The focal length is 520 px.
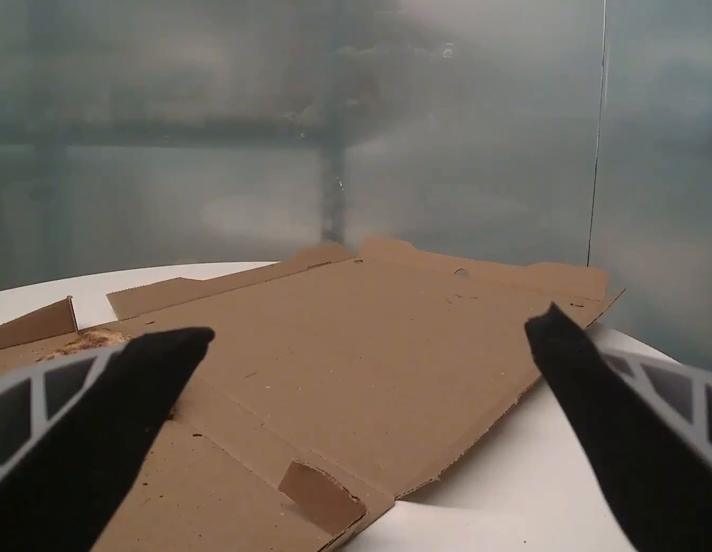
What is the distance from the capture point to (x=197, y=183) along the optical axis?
936 mm

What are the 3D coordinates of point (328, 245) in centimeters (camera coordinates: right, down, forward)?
(-4.7, -4.8, 86.1)

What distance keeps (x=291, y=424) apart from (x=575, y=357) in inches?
13.49

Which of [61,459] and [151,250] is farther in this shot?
[151,250]

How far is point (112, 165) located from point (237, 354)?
2.060 ft

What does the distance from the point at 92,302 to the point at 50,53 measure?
1.935 ft

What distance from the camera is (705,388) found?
7.8cm

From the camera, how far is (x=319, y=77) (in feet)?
2.761

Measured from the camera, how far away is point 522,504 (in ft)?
1.062

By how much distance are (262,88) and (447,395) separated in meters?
0.645

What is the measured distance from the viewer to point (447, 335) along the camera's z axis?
553 millimetres

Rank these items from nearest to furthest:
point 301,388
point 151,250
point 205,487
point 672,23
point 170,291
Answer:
point 205,487 < point 301,388 < point 170,291 < point 672,23 < point 151,250

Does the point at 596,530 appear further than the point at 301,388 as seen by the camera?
No

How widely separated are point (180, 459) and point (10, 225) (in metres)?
0.931

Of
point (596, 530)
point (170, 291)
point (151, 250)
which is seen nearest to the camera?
point (596, 530)

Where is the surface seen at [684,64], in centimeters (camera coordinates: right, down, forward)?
(52.1, -32.4, 72.9)

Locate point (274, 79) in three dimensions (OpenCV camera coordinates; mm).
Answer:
(-142, -336, 855)

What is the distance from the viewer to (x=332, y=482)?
28.1 cm

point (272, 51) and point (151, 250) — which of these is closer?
point (272, 51)

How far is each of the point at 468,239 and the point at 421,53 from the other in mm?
320

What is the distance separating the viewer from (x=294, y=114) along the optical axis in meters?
0.868

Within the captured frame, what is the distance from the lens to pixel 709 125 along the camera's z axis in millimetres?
749

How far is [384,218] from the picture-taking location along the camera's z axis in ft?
2.929
